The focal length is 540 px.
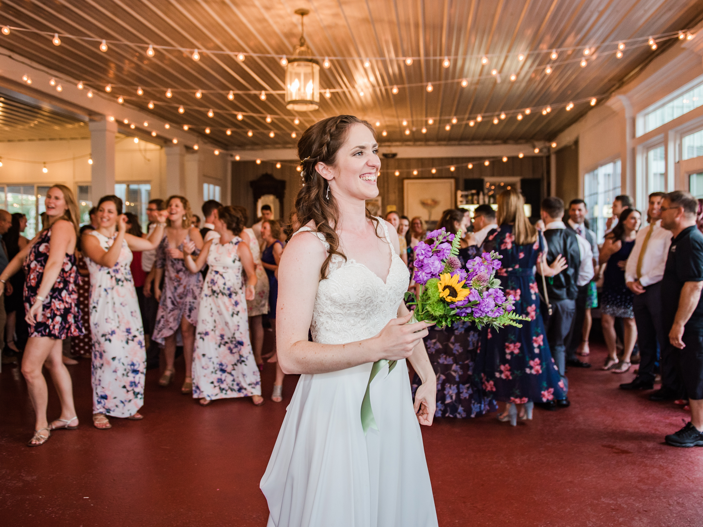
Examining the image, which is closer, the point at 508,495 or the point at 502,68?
the point at 508,495

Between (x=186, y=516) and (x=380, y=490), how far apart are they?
1535 millimetres

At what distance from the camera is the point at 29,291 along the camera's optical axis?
350cm

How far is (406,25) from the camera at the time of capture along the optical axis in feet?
18.1

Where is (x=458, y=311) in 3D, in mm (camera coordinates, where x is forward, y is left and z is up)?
(1524, -296, -134)

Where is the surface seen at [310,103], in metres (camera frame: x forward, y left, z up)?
(5.39, 0.41, 1.59)

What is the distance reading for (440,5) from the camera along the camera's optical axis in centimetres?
506

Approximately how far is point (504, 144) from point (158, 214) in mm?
9813

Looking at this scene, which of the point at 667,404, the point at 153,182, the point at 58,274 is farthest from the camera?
the point at 153,182

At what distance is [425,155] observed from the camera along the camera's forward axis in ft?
42.3

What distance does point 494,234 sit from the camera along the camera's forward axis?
409 centimetres

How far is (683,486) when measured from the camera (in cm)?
300

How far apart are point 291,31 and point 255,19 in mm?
467

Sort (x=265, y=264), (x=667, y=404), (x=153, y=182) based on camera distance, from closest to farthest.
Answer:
(x=667, y=404) → (x=265, y=264) → (x=153, y=182)

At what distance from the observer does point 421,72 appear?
23.7ft

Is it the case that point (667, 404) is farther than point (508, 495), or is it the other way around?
point (667, 404)

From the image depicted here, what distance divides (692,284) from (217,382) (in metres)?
3.55

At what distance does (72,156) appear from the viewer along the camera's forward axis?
11.8m

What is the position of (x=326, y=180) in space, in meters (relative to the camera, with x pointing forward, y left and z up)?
(1.60, 0.07, 0.24)

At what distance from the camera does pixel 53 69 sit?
267 inches

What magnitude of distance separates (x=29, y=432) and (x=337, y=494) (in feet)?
10.9

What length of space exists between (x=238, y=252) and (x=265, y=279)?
3.57 feet

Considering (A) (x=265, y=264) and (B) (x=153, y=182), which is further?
(B) (x=153, y=182)
